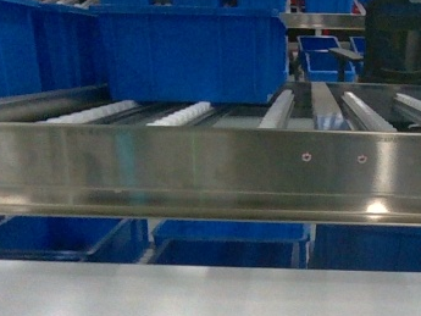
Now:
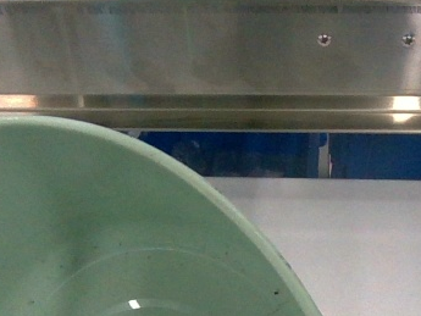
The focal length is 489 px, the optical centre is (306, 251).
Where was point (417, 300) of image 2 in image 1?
out of view
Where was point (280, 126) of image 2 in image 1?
[271, 217]
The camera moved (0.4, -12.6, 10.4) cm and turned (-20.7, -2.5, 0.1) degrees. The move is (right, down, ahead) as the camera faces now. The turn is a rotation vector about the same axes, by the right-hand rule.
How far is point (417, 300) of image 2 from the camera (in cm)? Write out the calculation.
Same point in image 1: out of view, so can't triangulate
Depth ≈ 39.2 cm
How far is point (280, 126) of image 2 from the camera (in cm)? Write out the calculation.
Same point in image 1: (271, 217)
Lens distortion: small
Corrected for the turn = (271, 217) rotated by (20.7, 2.5, -0.1) degrees = (290, 27)
Disparity in y = 27 - 126 = -99 px
Pixels from centre = 27 - 251 = -224 px
Depth = (focal length × move down - pixels from centre × move ahead) / disparity = (489 × (-12.6) - (-224) × 10.4) / (-99) = (-6161.4 - (-2329.6)) / (-99) = -3831.8 / (-99) = 38.7 cm
